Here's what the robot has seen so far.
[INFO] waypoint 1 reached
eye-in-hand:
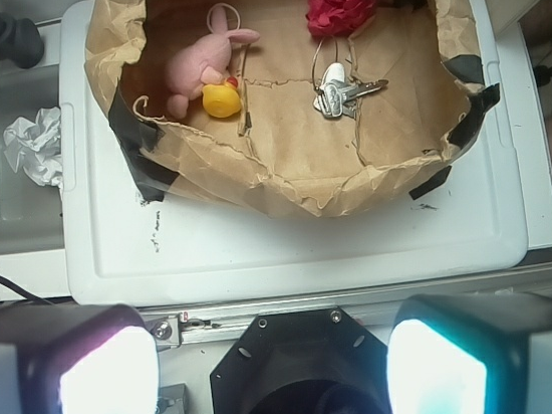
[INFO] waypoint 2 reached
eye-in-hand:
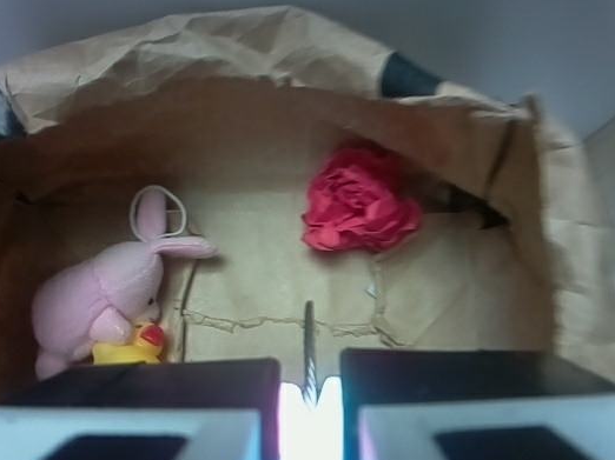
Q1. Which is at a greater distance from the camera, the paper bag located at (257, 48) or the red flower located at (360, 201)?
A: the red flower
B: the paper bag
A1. A

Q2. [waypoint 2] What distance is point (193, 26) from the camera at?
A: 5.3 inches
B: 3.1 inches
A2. A

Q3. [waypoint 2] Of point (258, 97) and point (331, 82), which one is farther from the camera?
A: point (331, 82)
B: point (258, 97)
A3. B

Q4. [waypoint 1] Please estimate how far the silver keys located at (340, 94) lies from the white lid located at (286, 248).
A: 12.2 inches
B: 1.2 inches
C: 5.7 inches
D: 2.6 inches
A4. C

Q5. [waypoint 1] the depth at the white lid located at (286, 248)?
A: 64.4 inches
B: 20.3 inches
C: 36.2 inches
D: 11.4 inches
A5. D

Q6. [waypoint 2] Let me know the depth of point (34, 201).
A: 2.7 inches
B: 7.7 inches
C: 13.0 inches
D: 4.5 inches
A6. B

